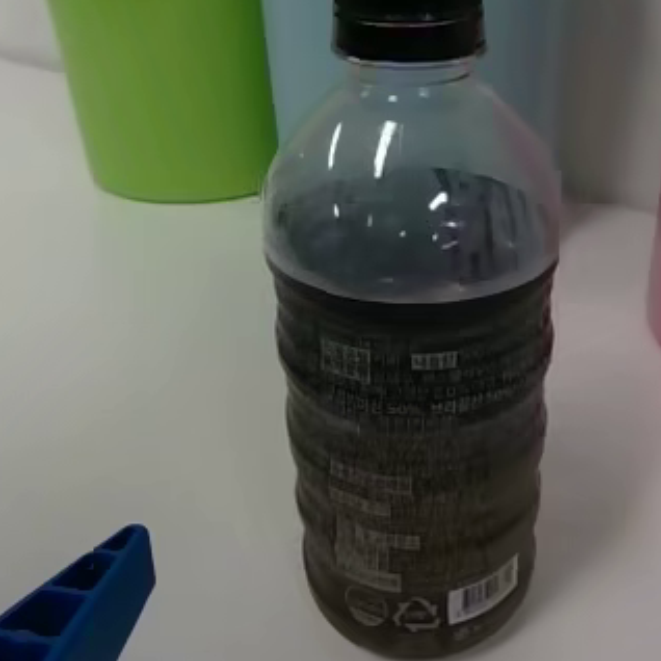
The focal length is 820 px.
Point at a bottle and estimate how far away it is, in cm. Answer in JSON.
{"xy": [412, 250], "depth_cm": 16.5}
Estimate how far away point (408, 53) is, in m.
0.159
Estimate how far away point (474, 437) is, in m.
0.187
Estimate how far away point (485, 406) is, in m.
0.184
